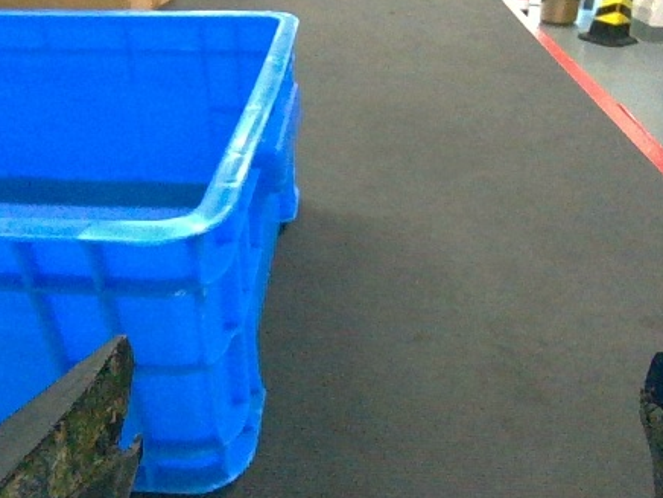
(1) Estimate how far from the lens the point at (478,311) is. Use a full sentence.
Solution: Along the camera's viewing axis, the point at (478,311) is 17.9 in out.
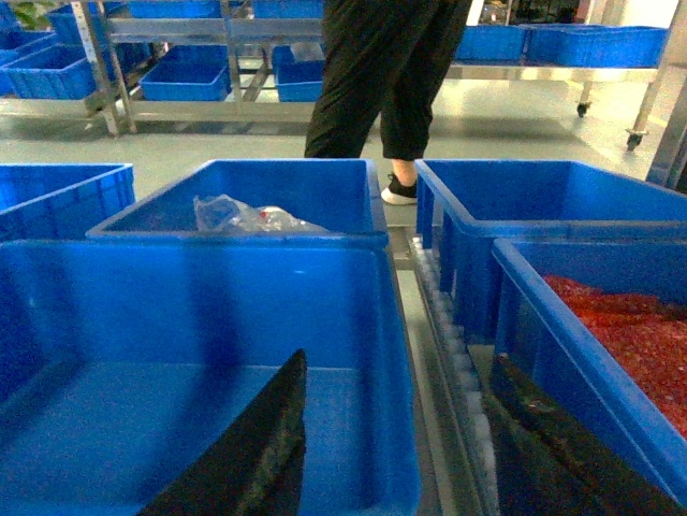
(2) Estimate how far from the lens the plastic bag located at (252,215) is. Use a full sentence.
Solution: Along the camera's viewing axis, the plastic bag located at (252,215) is 28.9 in out.
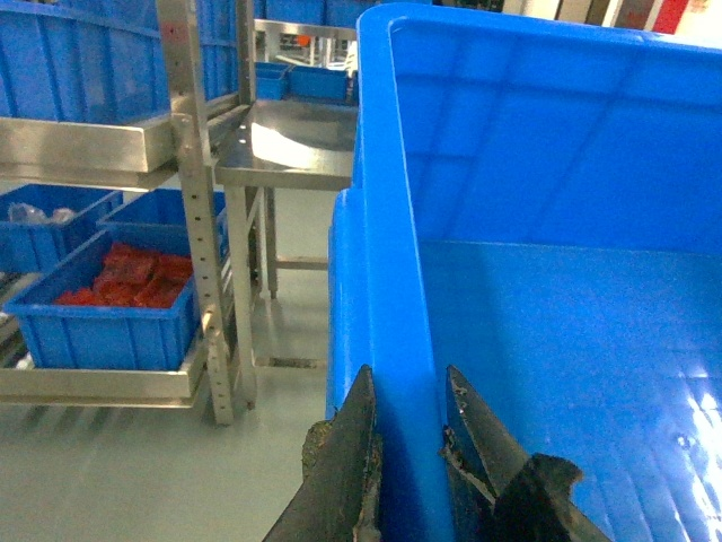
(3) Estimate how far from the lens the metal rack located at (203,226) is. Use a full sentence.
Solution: Along the camera's viewing axis, the metal rack located at (203,226) is 36.3 in out.
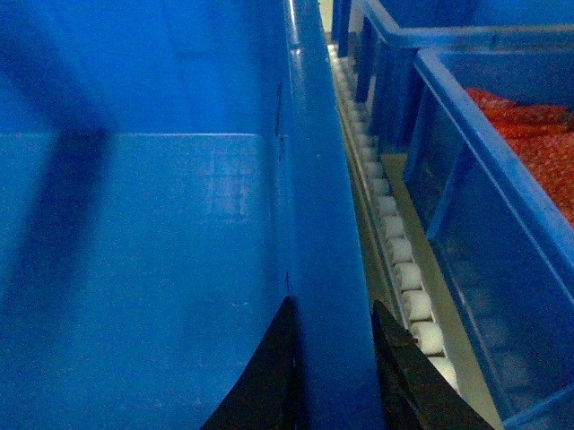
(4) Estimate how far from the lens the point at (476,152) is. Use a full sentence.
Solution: Along the camera's viewing axis, the point at (476,152) is 10.3 in out.
